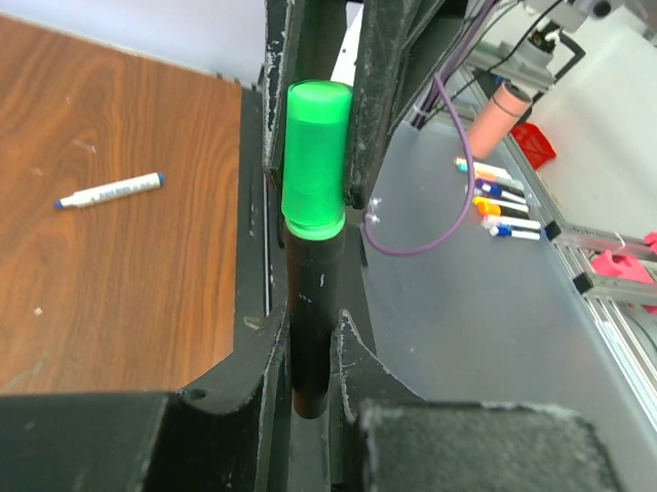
| the green cap at (315, 154) depth estimate | 9.7 centimetres. |
| the point at (564, 292) depth estimate | 62.9 centimetres. |
| the stubby black marker at (311, 308) depth estimate | 11.9 centimetres. |
| the point at (618, 365) depth estimate | 57.3 centimetres. |
| the point at (520, 203) depth estimate | 72.7 centimetres. |
| the point at (196, 66) depth estimate | 67.6 centimetres. |
